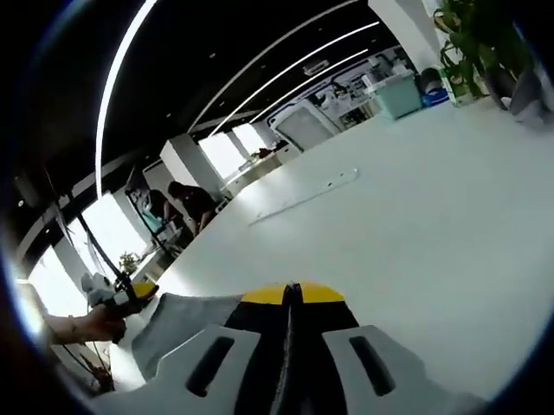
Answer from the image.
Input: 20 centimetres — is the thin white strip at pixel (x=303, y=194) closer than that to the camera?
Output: No
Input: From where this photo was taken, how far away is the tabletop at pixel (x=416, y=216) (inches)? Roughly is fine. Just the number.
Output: 6
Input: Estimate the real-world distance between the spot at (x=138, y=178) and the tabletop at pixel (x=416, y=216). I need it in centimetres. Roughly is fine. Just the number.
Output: 205
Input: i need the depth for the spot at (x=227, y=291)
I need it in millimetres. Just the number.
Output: 232
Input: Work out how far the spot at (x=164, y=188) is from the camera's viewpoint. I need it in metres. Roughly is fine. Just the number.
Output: 3.87
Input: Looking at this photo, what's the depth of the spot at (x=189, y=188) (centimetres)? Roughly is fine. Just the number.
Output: 199
